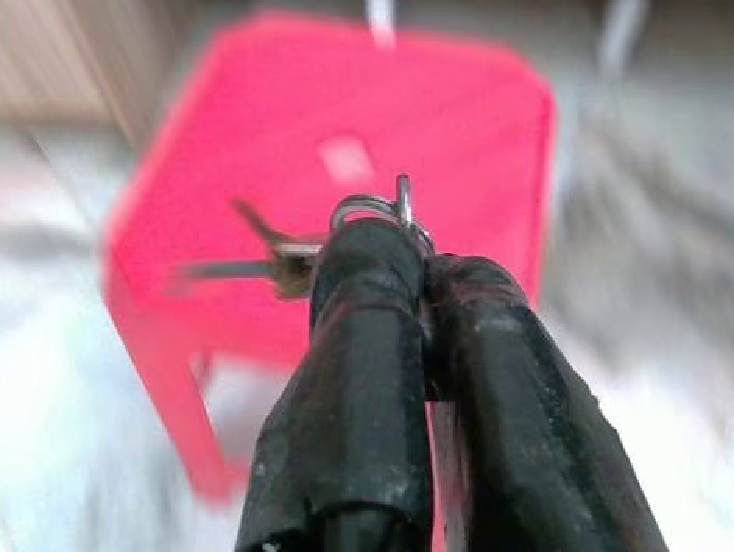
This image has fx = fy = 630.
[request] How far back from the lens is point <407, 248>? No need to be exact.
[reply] Point <407, 248> sits about 9 cm away.
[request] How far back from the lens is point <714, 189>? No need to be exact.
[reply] Point <714, 189> sits about 94 cm away.
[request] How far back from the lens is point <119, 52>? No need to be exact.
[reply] Point <119, 52> sits about 90 cm away.
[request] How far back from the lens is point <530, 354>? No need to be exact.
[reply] Point <530, 354> sits about 7 cm away.
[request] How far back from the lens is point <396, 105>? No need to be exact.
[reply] Point <396, 105> sits about 45 cm away.
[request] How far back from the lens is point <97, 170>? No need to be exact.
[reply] Point <97, 170> sits about 100 cm away.
